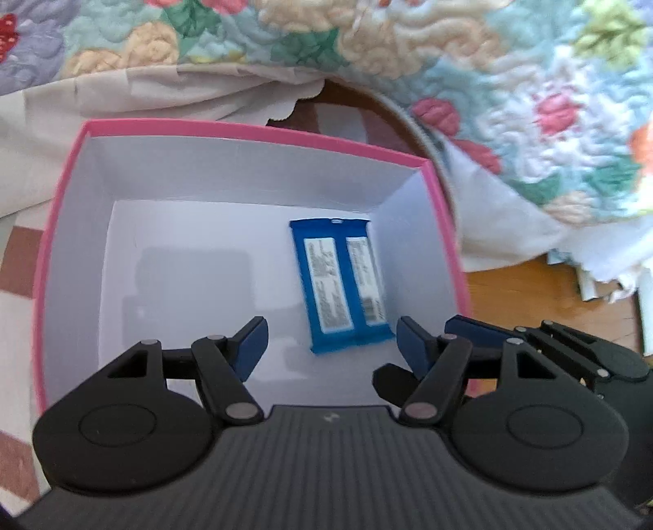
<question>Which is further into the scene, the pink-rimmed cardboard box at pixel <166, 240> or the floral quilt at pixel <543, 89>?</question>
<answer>The pink-rimmed cardboard box.</answer>
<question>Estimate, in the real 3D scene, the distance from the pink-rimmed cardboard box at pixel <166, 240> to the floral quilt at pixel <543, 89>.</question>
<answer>Approx. 33.1 centimetres.</answer>
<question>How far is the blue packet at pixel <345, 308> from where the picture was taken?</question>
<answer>Approx. 27.1 centimetres.</answer>
